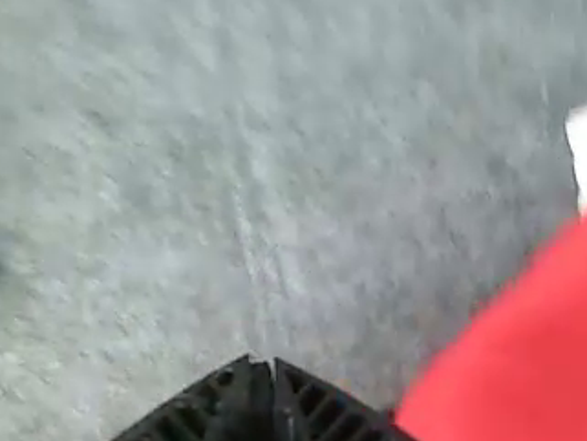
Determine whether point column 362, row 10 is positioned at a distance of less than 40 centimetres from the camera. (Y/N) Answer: Y
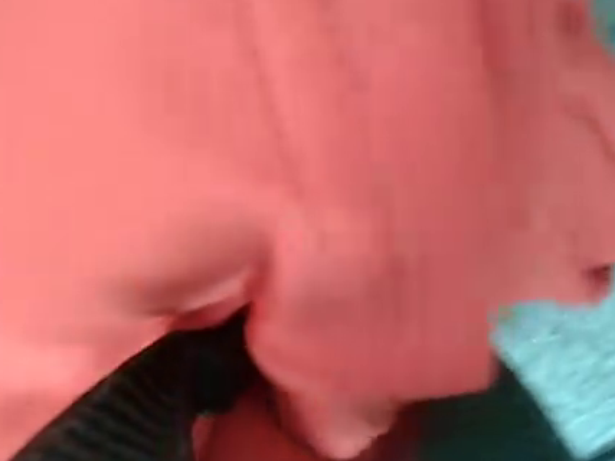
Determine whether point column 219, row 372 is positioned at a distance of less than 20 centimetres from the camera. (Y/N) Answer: Y
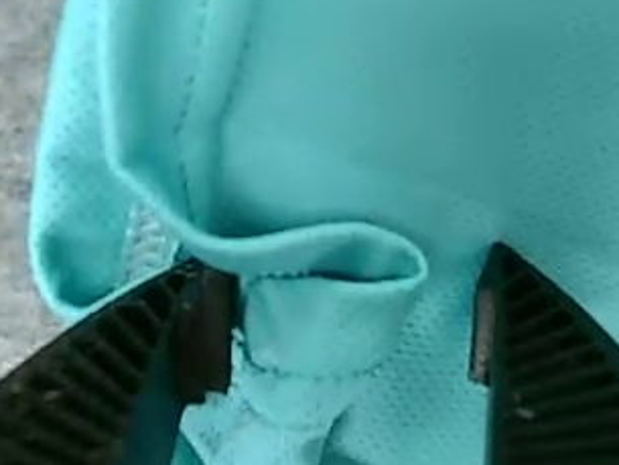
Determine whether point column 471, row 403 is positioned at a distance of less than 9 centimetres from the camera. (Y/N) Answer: N
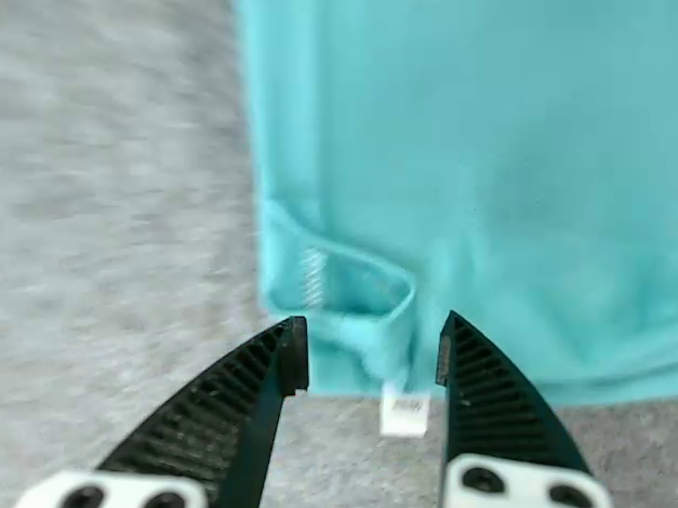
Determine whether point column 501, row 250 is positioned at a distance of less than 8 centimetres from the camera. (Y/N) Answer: N
